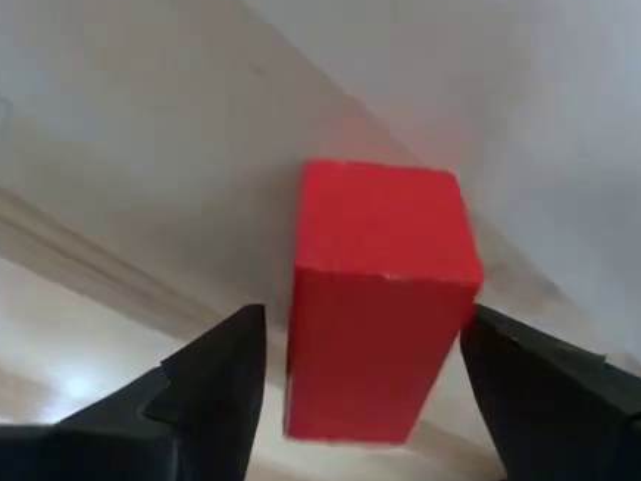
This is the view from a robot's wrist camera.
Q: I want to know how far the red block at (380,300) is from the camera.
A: The red block at (380,300) sits about 8.2 cm away.
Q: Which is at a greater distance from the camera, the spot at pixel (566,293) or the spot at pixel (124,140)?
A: I'd go with the spot at pixel (566,293).
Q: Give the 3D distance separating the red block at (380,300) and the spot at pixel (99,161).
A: 6.3 cm
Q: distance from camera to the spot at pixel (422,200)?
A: Estimated at 9.0 cm.
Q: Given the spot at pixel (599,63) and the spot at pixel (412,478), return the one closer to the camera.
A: The spot at pixel (599,63) sits closer.
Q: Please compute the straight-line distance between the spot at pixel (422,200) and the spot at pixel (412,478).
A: Roughly 16.5 cm.
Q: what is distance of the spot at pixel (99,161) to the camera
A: Estimated at 9.8 cm.
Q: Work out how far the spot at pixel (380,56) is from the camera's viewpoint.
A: Close to 8.1 cm.
